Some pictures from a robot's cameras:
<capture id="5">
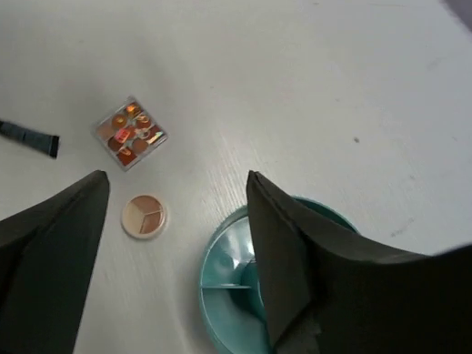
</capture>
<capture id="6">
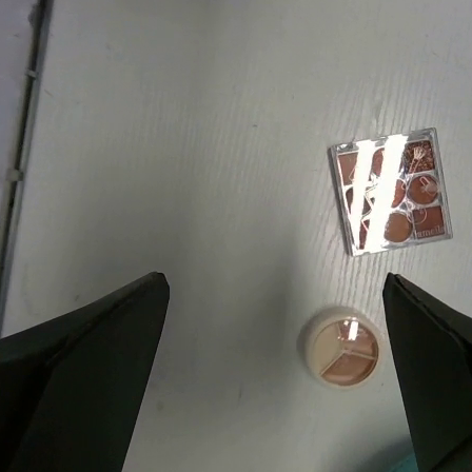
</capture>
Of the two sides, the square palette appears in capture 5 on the left.
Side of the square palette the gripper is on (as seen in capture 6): left
